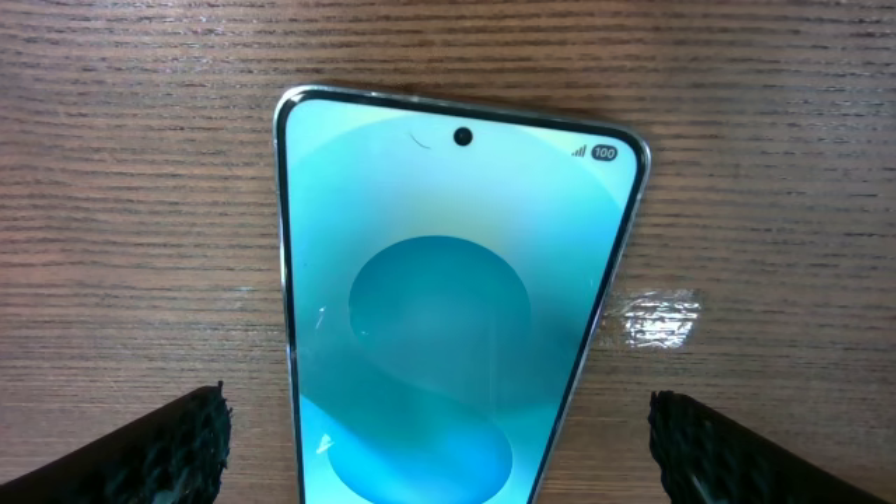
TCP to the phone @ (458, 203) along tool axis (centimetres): 1.6
